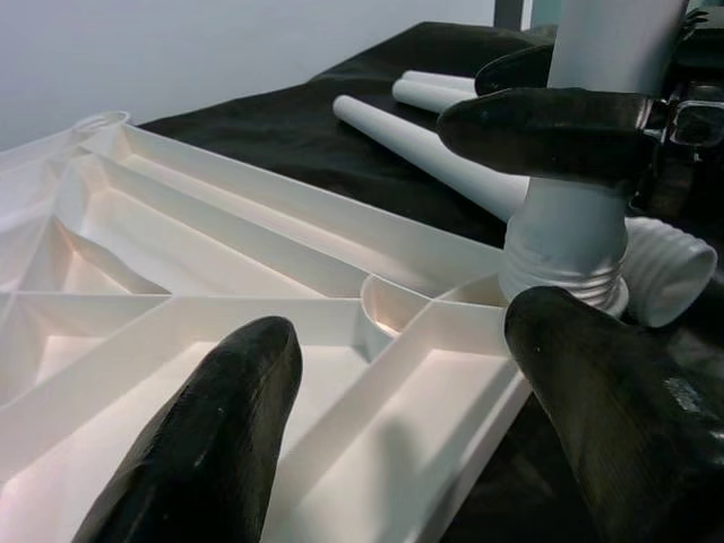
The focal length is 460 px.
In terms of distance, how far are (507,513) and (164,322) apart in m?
0.183

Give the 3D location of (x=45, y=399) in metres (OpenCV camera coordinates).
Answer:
(-0.145, 0.059, 0.204)

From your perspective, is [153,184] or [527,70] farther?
[153,184]

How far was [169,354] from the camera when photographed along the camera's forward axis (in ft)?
0.755

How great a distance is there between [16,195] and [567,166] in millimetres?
414

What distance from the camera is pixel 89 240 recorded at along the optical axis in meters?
0.327

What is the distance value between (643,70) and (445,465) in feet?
0.480

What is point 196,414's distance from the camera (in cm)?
6.3

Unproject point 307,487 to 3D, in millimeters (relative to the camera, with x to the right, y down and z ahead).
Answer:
(-24, 85, 177)

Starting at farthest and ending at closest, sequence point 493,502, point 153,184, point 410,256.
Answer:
point 153,184, point 410,256, point 493,502

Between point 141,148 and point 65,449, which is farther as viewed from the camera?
point 141,148

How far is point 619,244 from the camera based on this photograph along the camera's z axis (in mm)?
173

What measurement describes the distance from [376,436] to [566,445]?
11.5cm

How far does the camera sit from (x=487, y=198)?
0.301 meters

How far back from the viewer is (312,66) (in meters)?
0.668

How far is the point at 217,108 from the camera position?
568mm

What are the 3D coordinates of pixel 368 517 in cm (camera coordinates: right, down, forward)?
(0.0, 8.9, 16.3)

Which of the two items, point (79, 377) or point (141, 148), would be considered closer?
point (79, 377)

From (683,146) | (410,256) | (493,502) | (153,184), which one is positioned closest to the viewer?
(683,146)

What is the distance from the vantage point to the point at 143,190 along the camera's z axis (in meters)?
0.370

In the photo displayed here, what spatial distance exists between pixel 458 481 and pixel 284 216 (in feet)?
0.735

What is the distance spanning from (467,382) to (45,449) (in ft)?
0.596

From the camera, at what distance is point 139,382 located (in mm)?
217
